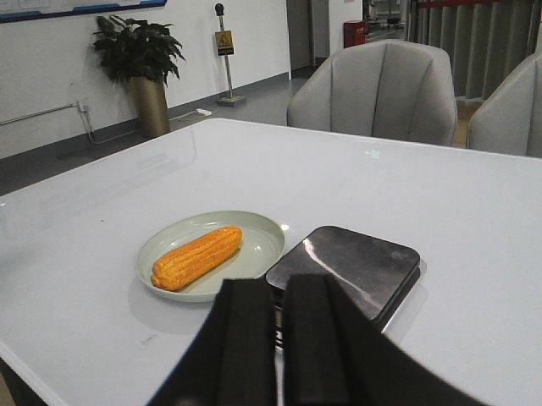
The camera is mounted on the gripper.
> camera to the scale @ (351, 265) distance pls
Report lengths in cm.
46.7 cm
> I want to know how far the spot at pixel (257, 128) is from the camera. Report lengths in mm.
1111 mm
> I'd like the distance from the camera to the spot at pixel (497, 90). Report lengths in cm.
100.4 cm
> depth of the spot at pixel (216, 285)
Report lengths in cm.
51.1 cm
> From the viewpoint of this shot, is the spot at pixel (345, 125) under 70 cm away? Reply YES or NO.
NO
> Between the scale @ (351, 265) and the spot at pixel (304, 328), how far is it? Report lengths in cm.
39.0 cm
